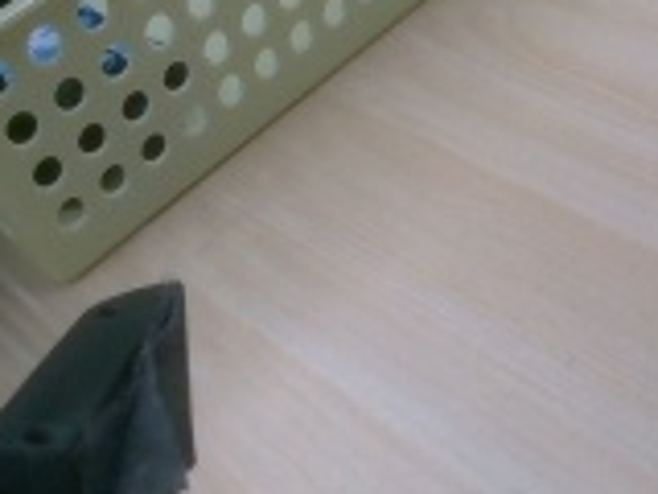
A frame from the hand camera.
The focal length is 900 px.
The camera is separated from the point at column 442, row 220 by 0.250 m.
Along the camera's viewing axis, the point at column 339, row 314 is 0.236 m out.
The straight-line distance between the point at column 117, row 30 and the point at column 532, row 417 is 0.140 m.
